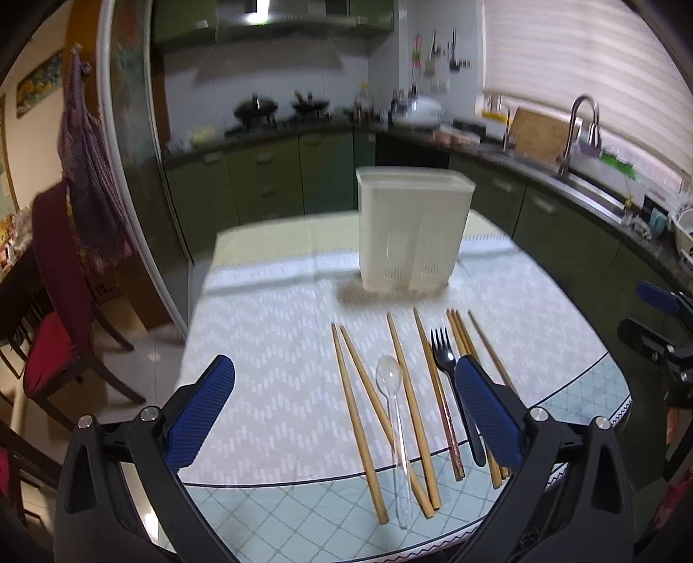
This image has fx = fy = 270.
Straight-line distance, the white patterned cloth near (269, 347) to the spot at pixel (291, 253): 20.6 centimetres.
The depth of the white patterned cloth near (269, 347) is 31.1 centimetres.
The white perforated utensil holder near (414, 232) lies at roughly 32.0 centimetres from the camera.
The spot at pixel (365, 288) appears at a camera distance of 38.4 centimetres.
The camera depth at the spot at pixel (416, 65) is 148.3 centimetres.
A straight line from the spot at pixel (121, 345) to the white perforated utensil holder near (414, 232) would be 155.7 centimetres long.
